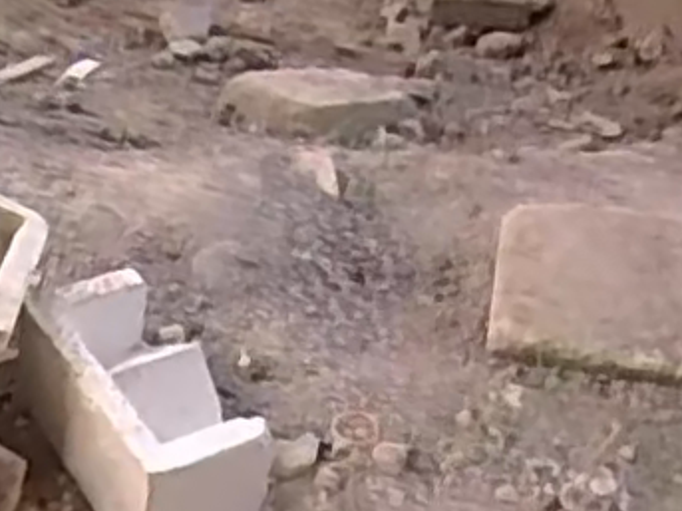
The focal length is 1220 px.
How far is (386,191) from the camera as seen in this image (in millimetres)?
1275

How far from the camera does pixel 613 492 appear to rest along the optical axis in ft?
3.034

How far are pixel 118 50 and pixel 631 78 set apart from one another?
0.755m

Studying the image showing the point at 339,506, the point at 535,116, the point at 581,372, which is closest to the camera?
the point at 339,506

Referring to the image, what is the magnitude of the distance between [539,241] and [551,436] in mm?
193

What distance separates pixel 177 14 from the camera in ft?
6.277

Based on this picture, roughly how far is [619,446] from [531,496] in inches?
3.52

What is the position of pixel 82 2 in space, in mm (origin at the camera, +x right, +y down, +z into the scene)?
(-417, -408, 1943)

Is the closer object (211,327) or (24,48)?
(211,327)

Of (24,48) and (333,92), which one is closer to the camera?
(333,92)

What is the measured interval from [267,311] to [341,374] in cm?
9.7

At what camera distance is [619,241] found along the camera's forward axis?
108.5cm

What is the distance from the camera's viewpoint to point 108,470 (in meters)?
0.821

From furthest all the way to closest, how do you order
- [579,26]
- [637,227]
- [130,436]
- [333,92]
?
[579,26] > [333,92] > [637,227] > [130,436]

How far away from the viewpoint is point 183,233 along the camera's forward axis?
3.626ft

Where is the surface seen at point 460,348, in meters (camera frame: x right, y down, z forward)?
(0.098, 0.077, 1.019)

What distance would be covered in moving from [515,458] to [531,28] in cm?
119.0

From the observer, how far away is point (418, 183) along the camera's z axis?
1.297m

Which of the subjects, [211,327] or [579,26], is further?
[579,26]

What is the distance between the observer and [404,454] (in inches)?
36.39

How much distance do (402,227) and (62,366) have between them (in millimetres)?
448

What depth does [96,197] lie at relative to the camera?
1.132m

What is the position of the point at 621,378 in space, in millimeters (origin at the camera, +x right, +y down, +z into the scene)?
(222, 98, 993)
